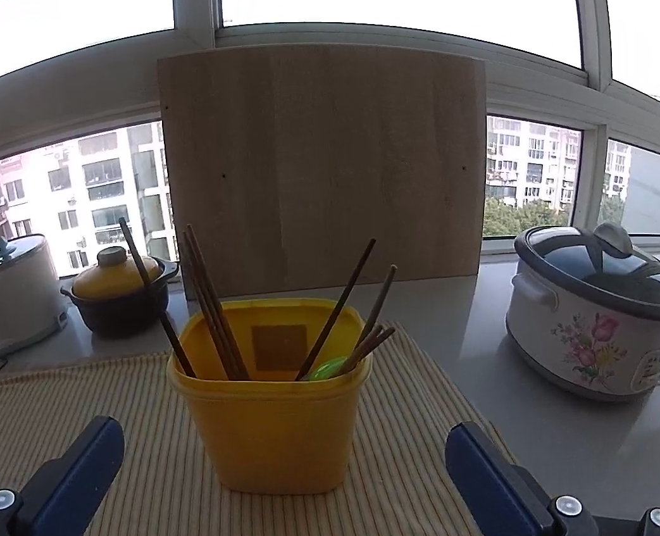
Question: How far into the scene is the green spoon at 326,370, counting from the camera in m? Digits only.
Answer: 0.257

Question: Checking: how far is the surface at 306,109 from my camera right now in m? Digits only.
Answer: 0.576

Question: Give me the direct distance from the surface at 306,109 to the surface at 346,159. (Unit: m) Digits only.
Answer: 0.102

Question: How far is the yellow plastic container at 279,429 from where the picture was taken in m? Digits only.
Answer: 0.249

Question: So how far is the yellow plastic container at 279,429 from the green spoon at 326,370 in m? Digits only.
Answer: 0.053

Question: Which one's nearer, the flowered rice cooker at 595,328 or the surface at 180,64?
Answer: flowered rice cooker at 595,328

